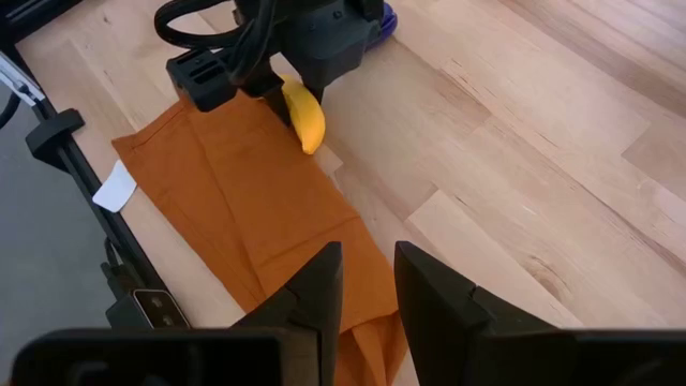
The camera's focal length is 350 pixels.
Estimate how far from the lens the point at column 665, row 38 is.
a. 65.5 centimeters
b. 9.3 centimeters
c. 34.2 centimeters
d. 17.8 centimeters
c. 34.2 centimeters
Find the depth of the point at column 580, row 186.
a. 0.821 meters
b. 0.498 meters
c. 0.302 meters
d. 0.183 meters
c. 0.302 meters
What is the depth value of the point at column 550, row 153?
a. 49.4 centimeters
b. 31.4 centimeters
b. 31.4 centimeters
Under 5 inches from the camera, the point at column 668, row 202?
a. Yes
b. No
b. No
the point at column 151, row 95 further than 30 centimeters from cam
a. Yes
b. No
a. Yes
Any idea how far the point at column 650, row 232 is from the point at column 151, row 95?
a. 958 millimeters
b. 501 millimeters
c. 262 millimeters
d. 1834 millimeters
b. 501 millimeters
